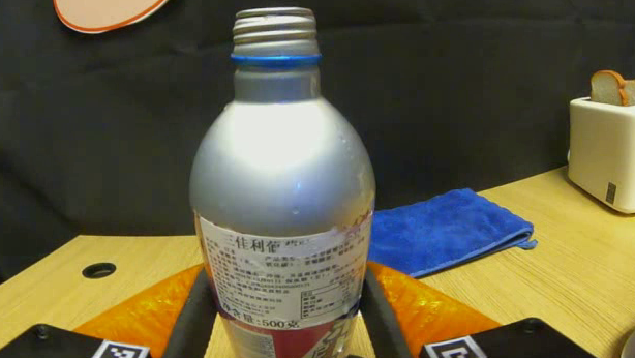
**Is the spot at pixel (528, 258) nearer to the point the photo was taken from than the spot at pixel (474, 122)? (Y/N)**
Y

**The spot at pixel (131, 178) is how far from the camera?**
Around 0.430 m

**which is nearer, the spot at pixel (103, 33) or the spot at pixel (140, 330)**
The spot at pixel (140, 330)

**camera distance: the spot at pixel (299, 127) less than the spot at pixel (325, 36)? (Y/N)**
Y

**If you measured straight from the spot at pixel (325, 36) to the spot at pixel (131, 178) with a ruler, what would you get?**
Around 0.353 m

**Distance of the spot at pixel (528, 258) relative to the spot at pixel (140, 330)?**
Around 0.359 m

